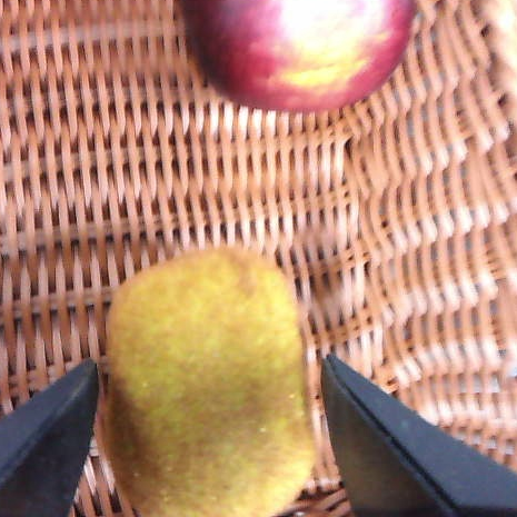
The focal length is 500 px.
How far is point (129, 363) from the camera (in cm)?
11.6
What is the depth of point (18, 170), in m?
0.161
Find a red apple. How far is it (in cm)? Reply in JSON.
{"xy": [299, 38], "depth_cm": 13.2}
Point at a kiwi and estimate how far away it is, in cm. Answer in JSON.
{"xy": [209, 383], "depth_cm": 11.4}
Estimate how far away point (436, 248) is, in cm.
15.9
